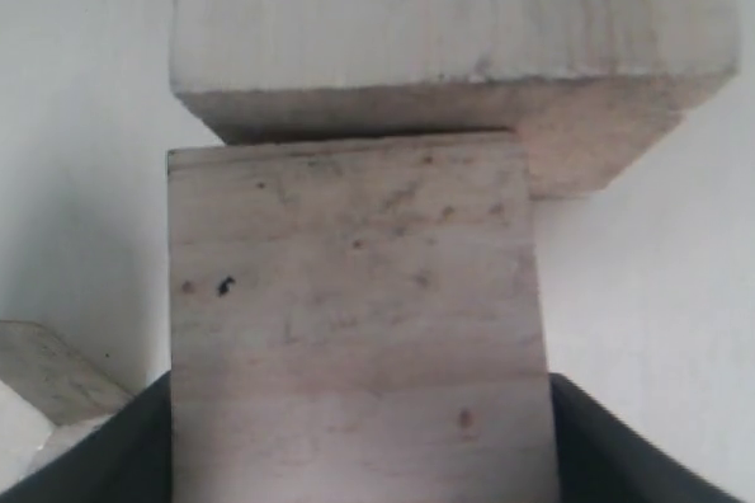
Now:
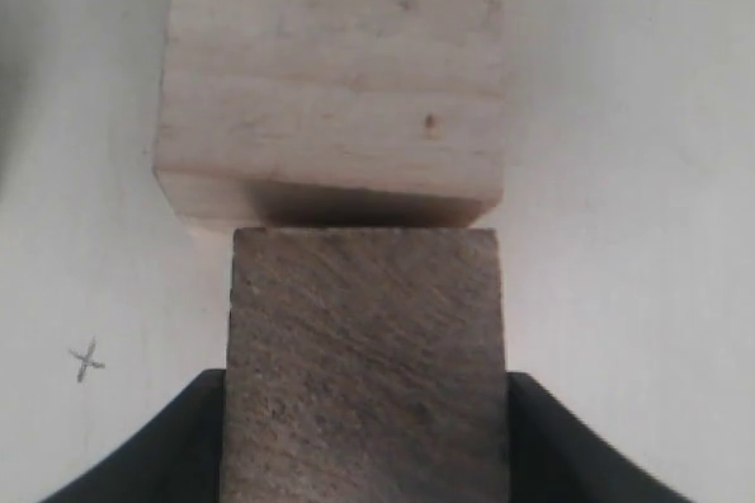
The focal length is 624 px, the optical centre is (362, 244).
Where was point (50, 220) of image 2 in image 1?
hidden
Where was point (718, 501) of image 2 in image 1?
out of view
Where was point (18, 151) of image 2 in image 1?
[163, 326]
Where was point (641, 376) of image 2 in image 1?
out of view
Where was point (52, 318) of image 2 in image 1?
hidden
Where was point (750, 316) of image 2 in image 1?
out of view
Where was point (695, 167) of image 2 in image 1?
out of view
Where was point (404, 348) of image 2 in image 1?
out of view
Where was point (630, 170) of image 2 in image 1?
out of view
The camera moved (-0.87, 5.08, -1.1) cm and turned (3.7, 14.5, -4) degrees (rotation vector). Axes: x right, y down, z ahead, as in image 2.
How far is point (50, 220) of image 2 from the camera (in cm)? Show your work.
Match in image 1: hidden, so can't triangulate
Estimated depth ≈ 15.7 cm
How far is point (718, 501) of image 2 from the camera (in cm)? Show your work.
Match in image 1: out of view, so can't triangulate
Estimated depth ≈ 16.5 cm
